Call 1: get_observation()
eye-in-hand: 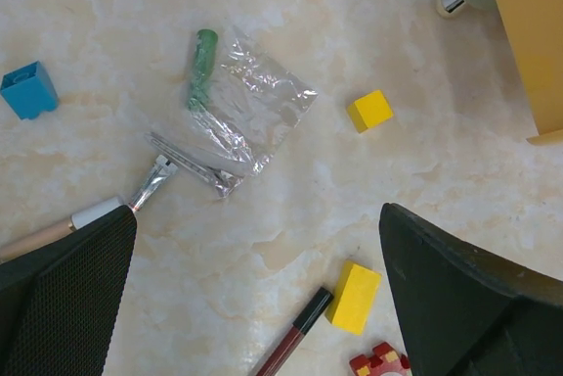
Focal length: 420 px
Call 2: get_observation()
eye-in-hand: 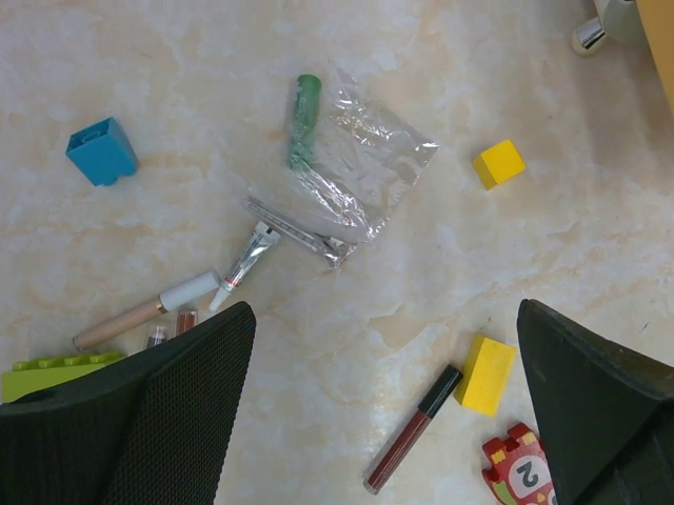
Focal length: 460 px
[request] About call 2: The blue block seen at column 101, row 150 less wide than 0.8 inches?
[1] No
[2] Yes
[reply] 1
